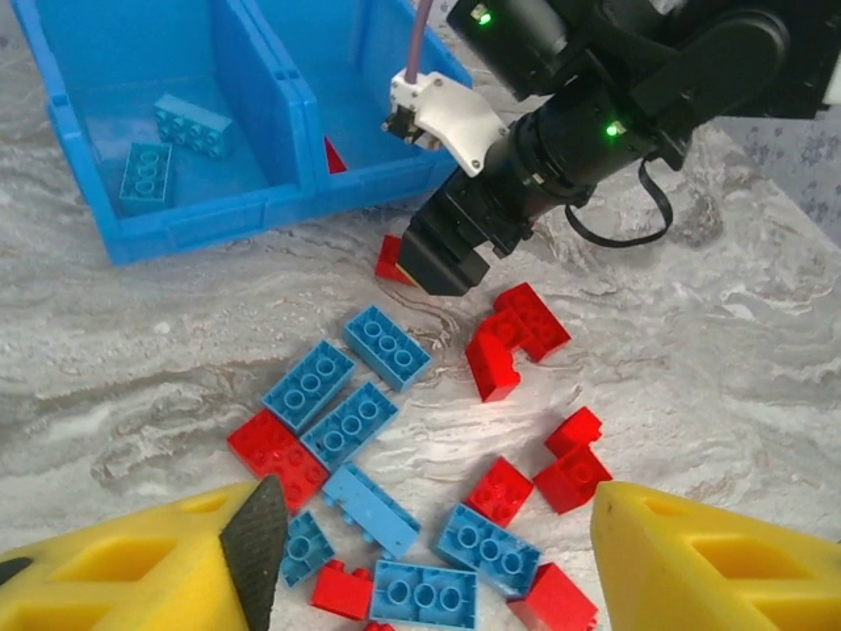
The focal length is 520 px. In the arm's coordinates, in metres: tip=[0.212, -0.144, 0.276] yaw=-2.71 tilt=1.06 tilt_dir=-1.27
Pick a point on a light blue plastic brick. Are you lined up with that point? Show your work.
Light blue plastic brick: pixel (386, 525)
Spot straight below the gripper: (335, 612)
Error right in the picture ≈ 0.026 m
Error up in the picture ≈ 0.046 m
Picture right, in the arm's axes = (cos(yaw), sin(yaw)) = (cos(-2.71), sin(-2.71)) = (-0.908, -0.418)
Picture up, in the arm's axes = (-sin(yaw), cos(yaw)) = (0.418, -0.908)
Move = error right × picture right + error up × picture up = 0.026 × (-0.908, -0.418) + 0.046 × (0.418, -0.908) = (-0.004, -0.053) m
Target = tip + move = (0.212, -0.144) + (-0.004, -0.053) = (0.208, -0.197) m
Length of the move = √((-0.004)² + (-0.053)²) = 0.053 m
Lined up (within 0.02 m)? 0.053 ≥ 0.02, so no
